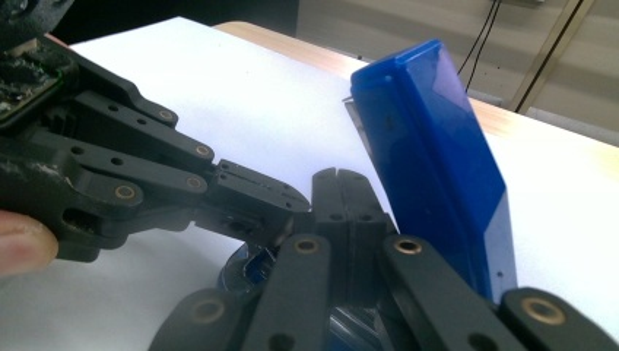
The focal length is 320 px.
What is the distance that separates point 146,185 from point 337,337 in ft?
0.265

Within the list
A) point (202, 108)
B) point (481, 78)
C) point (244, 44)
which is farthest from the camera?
point (481, 78)

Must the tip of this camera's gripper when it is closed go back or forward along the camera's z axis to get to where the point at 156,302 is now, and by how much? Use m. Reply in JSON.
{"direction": "forward", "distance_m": 0.030}

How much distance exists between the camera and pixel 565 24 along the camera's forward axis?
3.305 ft

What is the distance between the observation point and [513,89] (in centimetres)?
117.7

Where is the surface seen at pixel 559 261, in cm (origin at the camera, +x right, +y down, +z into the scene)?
(13.6, 4.7, 17.0)

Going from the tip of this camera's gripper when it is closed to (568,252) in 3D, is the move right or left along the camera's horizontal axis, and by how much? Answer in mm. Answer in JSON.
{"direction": "right", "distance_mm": 135}

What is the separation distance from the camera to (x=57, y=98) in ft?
0.332

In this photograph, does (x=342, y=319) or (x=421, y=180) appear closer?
(x=421, y=180)

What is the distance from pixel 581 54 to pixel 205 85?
4.148 feet

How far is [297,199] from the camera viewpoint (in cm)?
12.9

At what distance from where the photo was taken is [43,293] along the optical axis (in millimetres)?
142

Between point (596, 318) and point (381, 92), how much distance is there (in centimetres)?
16.3

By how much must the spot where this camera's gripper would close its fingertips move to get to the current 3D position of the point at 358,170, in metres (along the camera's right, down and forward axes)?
(0.025, -0.010, 0.104)

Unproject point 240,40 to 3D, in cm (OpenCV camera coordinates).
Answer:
(-8.1, -15.9, 37.4)

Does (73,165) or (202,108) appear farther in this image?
(202,108)

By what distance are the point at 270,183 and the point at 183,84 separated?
209mm

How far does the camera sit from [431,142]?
0.240 ft

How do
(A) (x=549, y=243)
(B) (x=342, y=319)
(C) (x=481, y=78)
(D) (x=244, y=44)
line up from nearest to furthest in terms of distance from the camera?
(B) (x=342, y=319) < (A) (x=549, y=243) < (D) (x=244, y=44) < (C) (x=481, y=78)

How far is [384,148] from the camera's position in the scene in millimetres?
78

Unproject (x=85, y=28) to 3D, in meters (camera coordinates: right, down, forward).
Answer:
(-0.464, -0.303, 0.653)

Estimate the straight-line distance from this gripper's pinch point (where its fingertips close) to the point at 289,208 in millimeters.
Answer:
20

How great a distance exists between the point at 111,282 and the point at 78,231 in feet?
0.243

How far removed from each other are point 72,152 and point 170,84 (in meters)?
0.224

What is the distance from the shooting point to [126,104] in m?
0.119

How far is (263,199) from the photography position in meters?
0.118

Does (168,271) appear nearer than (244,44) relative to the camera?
Yes
